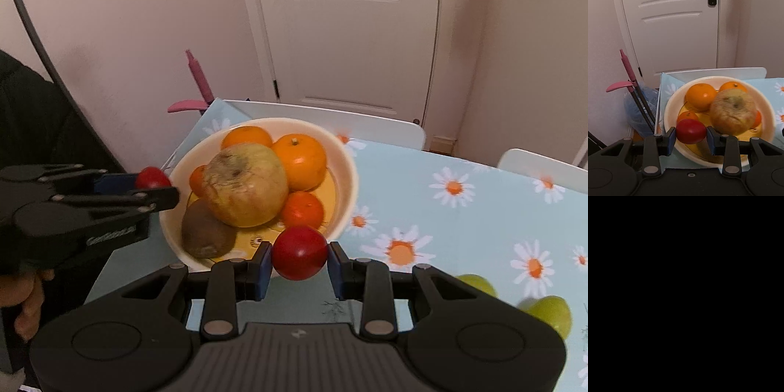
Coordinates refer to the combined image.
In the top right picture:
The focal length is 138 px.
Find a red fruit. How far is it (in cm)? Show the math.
Position in the image: (691, 131)
Edge pixels: (691, 119), (691, 144)
Size in pixels = 144 - 119 = 25 px
Real size ≈ 2.8 cm
Distance = focal length · real size / size in pixels = 138 · 2.8 / 25 = 15.5 cm
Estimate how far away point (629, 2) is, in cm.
79.0
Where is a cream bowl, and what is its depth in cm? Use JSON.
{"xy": [770, 111], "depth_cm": 22.8}
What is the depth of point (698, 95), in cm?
24.7
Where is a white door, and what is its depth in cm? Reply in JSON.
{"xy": [675, 23], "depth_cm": 98.4}
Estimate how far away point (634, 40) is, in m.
1.041
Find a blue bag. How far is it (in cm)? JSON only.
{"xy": [631, 109], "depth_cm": 84.6}
